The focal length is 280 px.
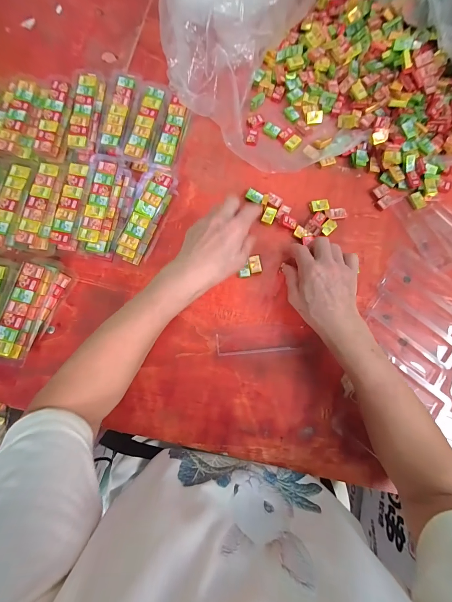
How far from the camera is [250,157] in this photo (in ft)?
1.462

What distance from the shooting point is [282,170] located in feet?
1.463

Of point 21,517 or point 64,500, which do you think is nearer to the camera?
point 21,517

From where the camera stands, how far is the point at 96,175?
394mm

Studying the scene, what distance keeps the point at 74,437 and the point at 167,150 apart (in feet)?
1.277

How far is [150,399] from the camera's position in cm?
37.6

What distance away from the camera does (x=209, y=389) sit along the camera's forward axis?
1.254ft

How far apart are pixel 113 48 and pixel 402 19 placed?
47.1 centimetres

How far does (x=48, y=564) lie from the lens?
0.584ft

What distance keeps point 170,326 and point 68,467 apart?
0.201 meters

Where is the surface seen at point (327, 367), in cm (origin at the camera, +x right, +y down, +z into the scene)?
(14.3, 9.3, 39.3)

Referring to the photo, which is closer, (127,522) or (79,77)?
(127,522)

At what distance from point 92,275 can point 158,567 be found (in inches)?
13.35

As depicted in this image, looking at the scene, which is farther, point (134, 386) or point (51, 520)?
point (134, 386)

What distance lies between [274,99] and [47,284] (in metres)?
0.462

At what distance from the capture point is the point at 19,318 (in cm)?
35.5

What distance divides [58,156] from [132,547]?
1.574 ft

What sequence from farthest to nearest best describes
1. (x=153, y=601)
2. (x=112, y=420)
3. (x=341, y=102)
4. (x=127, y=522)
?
(x=341, y=102), (x=112, y=420), (x=127, y=522), (x=153, y=601)

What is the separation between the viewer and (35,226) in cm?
38.0

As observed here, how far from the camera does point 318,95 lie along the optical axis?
1.514 ft

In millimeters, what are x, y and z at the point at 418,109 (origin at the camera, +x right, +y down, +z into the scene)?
(303, -301, 438)

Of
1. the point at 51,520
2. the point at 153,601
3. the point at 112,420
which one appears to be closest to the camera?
the point at 153,601

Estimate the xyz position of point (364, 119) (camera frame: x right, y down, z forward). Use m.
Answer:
(0.225, -0.296, 0.453)
